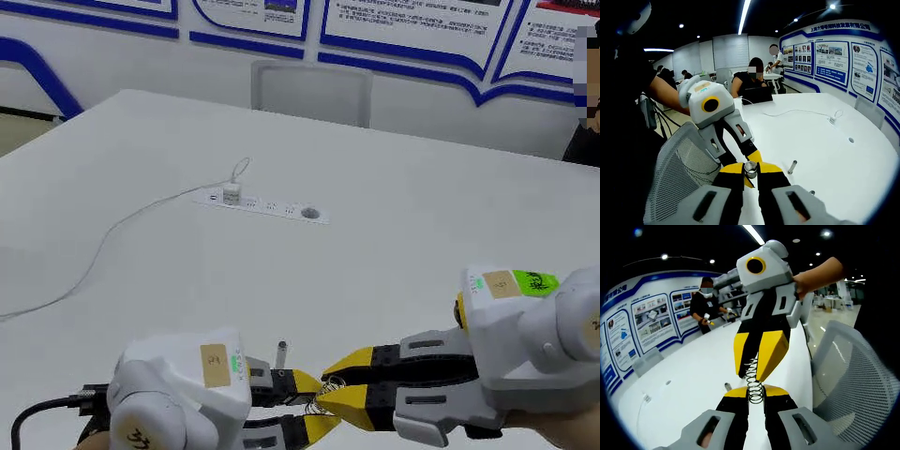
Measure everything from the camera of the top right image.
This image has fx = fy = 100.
Work out how far the pin at (792, 166) is from pixel (769, 146).
A: 0.27 m B: 0.14 m C: 0.04 m D: 0.07 m
Answer: B
What's the z-distance of the pin at (792, 166) from the camera?
A: 0.22 m B: 0.07 m C: 0.39 m D: 0.13 m
Answer: A
Does the gap between the lens and pixel (817, 88) exceed 5 m?
A: No B: Yes
Answer: A
Distance of pixel (693, 147) from the lens?
A: 1.10 m B: 0.53 m C: 0.25 m
Answer: C
For this photo, is pixel (820, 83) or pixel (769, 146) closer to the camera?
A: pixel (769, 146) B: pixel (820, 83)
Answer: A
Quick check: how far is pixel (817, 88) from pixel (800, 45)?
A: 1.61 m B: 2.80 m
Answer: A
